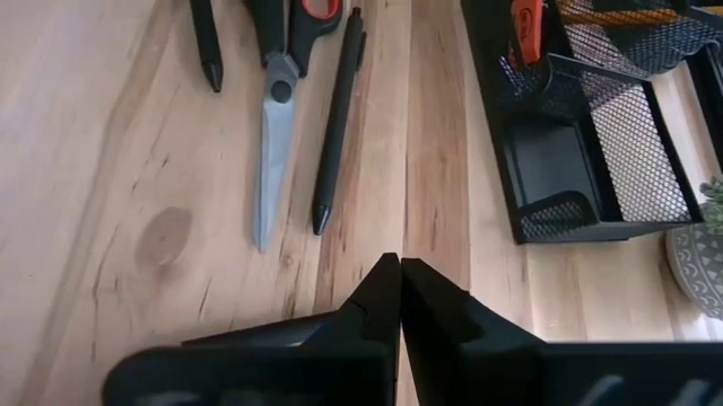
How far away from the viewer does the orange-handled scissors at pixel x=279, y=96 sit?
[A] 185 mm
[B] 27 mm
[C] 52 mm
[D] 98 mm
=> A
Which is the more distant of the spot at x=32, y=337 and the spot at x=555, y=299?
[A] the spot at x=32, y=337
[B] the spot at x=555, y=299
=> B
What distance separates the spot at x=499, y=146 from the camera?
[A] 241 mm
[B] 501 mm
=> A
